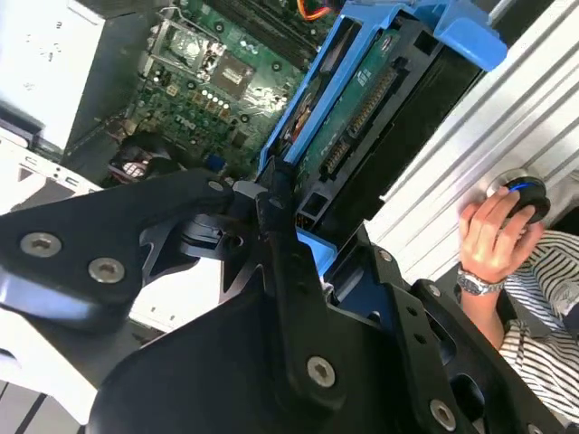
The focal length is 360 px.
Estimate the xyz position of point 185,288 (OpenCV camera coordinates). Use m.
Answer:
(-0.189, 0.137, 0.656)

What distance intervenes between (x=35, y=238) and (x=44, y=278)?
1.0 centimetres

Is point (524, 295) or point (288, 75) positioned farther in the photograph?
point (524, 295)

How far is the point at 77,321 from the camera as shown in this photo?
65 mm

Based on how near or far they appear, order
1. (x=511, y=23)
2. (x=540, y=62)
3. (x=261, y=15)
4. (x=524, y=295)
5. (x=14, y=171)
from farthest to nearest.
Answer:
1. (x=524, y=295)
2. (x=14, y=171)
3. (x=540, y=62)
4. (x=261, y=15)
5. (x=511, y=23)

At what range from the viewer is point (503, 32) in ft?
0.818

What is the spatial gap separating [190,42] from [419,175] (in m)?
0.346

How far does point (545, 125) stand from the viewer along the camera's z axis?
0.458m

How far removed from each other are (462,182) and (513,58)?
0.167 metres

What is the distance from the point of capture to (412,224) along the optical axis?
557 millimetres

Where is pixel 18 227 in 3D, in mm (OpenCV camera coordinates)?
(-52, 3, 68)

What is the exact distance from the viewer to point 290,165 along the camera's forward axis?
0.509 feet

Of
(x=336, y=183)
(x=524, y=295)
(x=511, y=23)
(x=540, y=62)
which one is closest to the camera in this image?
(x=336, y=183)

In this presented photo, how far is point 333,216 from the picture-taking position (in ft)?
0.432

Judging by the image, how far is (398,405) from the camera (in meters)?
0.073

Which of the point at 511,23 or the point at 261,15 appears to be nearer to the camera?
the point at 511,23

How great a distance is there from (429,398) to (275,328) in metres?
0.034

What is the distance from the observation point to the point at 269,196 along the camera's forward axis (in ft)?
0.404

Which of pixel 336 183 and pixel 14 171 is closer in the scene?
pixel 336 183

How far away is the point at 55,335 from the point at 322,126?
0.114m

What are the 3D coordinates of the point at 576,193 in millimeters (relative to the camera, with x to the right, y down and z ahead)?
(587, -41, 721)

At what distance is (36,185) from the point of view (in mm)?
525

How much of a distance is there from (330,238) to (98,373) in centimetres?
9.1
